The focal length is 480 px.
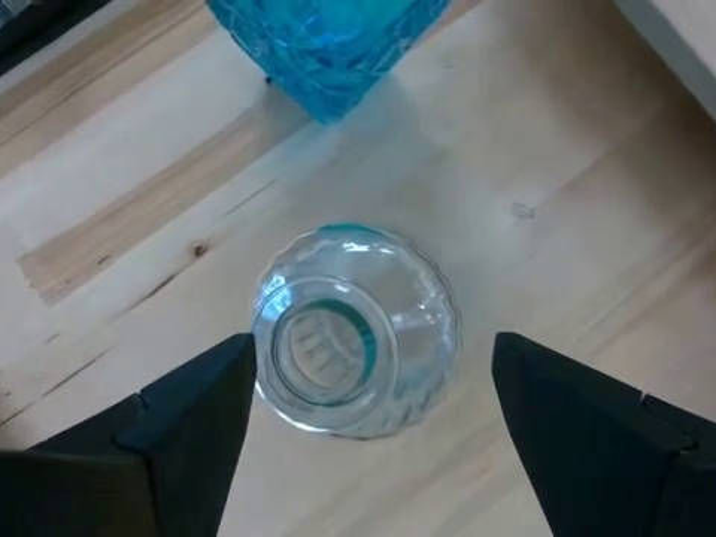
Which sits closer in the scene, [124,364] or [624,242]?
[124,364]

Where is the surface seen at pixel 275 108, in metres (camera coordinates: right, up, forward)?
(-0.036, 0.070, 0.210)

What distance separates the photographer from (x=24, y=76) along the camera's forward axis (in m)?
0.202

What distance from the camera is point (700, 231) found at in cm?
22.3

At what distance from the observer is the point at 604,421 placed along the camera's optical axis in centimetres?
7.1

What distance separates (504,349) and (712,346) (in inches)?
6.98

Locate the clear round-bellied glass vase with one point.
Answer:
[354,348]

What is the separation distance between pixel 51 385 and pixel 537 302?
0.697ft

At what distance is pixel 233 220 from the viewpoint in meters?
0.207

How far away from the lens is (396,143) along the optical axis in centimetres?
21.4

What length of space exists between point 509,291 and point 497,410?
52 millimetres

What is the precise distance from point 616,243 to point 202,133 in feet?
0.623

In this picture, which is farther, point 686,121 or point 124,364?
point 686,121

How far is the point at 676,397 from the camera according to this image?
21.8 cm

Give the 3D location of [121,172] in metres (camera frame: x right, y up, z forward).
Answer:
(-0.102, 0.042, 0.203)

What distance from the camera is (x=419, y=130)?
21.5cm

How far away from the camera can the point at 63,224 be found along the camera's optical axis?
20.0 cm
